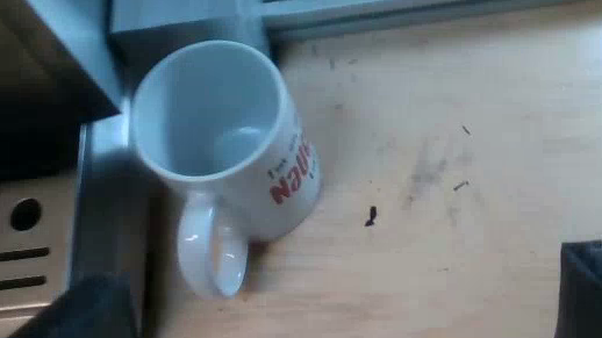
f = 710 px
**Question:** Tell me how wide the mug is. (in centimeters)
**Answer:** 7.7

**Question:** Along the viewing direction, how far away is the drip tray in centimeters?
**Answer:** 39.3

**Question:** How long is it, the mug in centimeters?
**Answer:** 11.9

